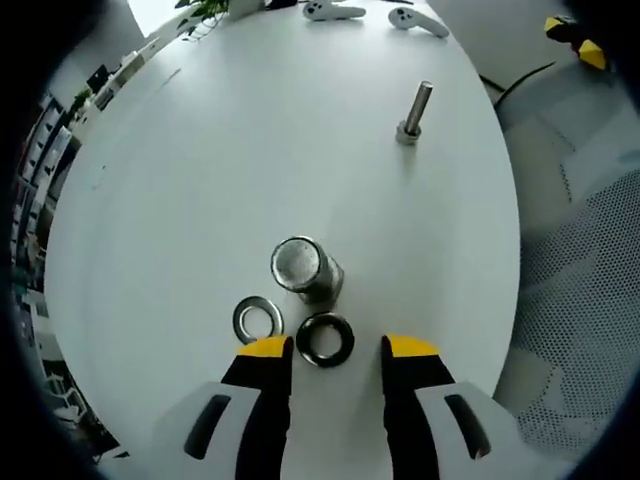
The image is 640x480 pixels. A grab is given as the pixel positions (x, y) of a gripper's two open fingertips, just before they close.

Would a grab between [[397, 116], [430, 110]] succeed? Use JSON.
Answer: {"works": true}

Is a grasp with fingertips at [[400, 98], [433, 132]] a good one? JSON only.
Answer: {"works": true}

